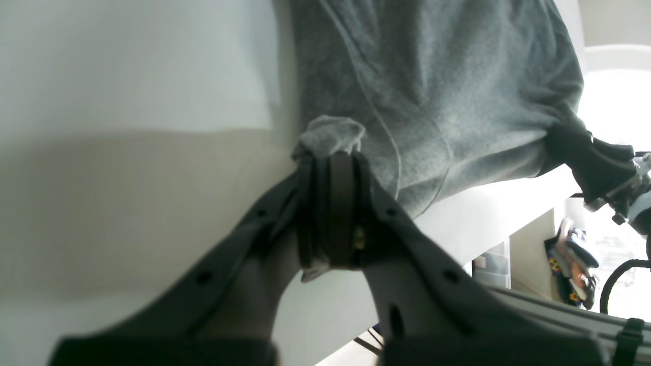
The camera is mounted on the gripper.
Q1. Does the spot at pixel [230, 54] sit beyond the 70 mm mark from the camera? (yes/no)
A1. yes

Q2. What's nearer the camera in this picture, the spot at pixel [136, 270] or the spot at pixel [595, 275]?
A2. the spot at pixel [136, 270]

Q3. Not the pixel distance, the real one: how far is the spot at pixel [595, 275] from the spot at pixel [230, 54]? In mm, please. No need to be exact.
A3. roughly 1993 mm

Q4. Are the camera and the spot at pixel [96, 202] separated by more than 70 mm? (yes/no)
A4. yes

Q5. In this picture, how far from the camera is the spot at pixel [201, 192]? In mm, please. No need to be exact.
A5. roughly 158 mm

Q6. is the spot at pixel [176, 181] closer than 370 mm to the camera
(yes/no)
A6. yes

